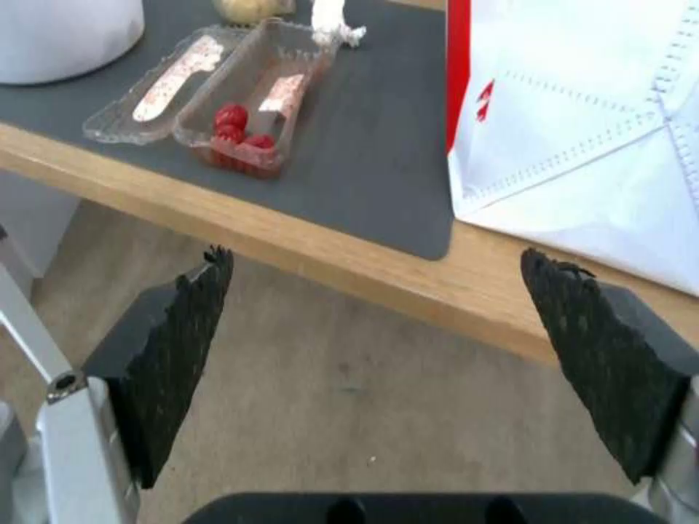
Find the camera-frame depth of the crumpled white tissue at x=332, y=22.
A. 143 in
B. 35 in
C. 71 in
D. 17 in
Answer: D
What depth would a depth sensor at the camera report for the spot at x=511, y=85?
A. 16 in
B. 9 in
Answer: B
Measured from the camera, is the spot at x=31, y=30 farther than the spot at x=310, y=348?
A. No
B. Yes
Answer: A
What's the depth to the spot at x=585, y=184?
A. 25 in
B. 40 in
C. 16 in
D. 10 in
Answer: D
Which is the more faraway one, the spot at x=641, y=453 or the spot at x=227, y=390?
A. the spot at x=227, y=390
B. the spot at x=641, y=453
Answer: A
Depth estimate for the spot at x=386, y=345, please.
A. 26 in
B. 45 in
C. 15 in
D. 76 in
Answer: B
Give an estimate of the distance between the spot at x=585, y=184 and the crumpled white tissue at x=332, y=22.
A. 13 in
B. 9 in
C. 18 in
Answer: A
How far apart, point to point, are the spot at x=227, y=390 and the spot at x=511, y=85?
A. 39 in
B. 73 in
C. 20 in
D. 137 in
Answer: A
